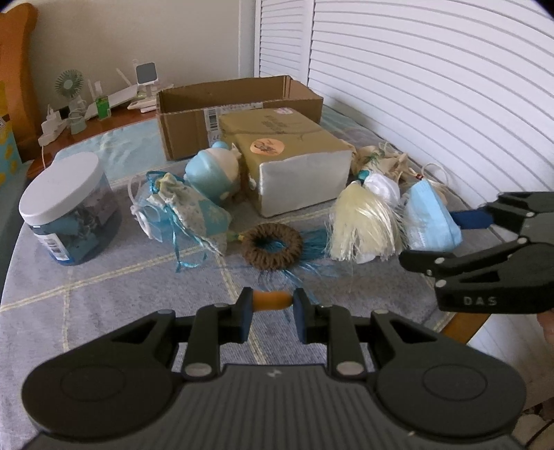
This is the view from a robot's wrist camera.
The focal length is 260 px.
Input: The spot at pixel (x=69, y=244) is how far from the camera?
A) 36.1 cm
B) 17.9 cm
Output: B)
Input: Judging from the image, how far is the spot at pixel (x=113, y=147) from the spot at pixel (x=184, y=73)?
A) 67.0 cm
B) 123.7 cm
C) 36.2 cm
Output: A)
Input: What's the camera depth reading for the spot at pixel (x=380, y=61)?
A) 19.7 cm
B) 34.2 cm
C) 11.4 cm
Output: B)
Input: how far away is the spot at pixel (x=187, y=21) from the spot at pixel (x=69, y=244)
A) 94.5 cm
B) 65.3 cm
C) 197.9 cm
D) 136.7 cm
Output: A)
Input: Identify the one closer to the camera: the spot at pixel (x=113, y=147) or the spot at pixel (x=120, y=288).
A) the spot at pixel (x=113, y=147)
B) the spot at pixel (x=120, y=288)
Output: B)
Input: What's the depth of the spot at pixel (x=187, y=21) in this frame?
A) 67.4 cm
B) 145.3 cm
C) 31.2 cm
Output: A)
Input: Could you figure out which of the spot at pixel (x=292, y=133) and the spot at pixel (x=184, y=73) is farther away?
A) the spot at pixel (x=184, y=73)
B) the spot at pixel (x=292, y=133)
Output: A)
